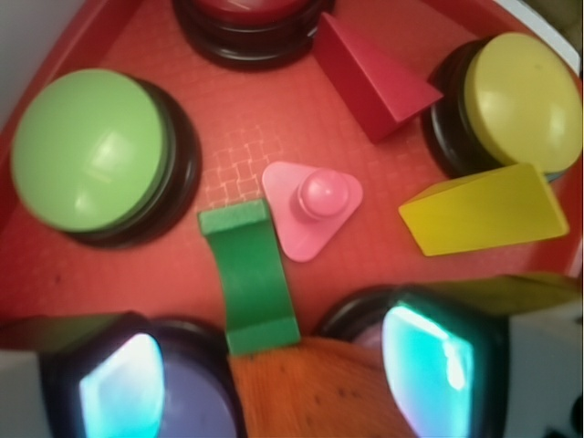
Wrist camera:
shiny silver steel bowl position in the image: No shiny silver steel bowl visible
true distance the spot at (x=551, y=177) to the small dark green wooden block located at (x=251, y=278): 15.2 cm
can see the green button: True
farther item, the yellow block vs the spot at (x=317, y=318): The spot at (x=317, y=318)
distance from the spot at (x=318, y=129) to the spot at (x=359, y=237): 6.0 cm
